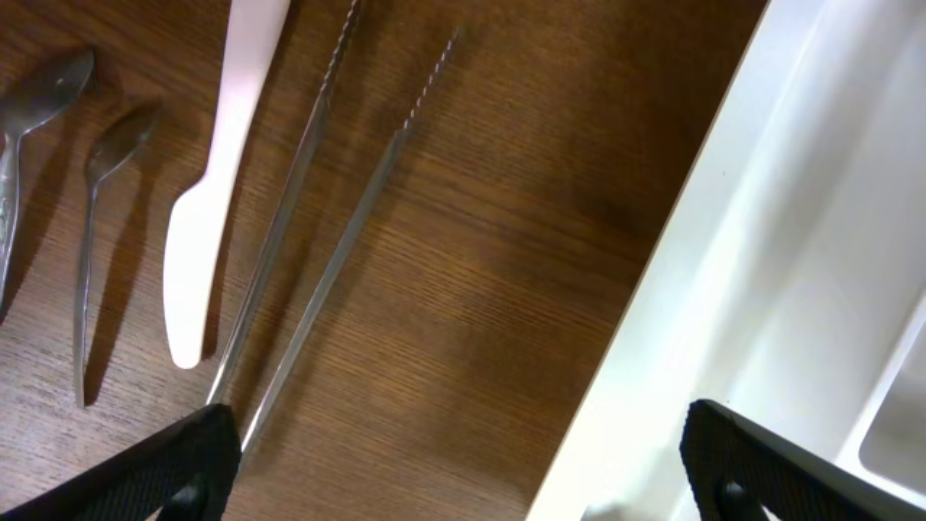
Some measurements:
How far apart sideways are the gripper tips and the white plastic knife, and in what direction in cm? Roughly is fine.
Left by 10 cm
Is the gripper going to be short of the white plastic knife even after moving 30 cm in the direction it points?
No
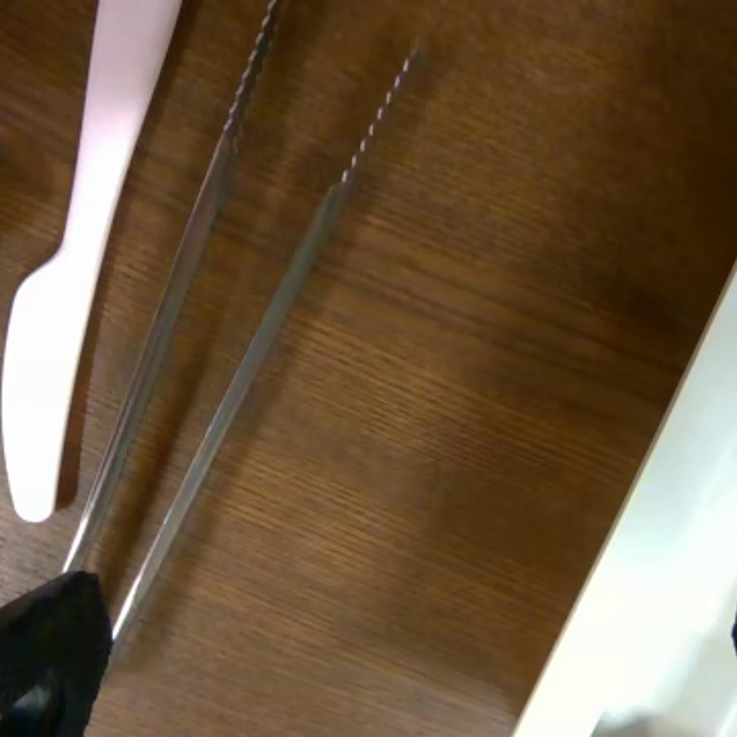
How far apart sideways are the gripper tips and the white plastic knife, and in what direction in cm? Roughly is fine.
Left by 12 cm
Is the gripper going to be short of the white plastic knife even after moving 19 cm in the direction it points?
No
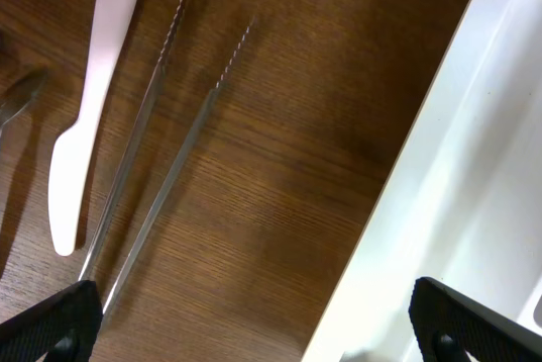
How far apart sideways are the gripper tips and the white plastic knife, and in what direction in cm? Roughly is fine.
Left by 12 cm
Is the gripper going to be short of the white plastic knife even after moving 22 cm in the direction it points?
No
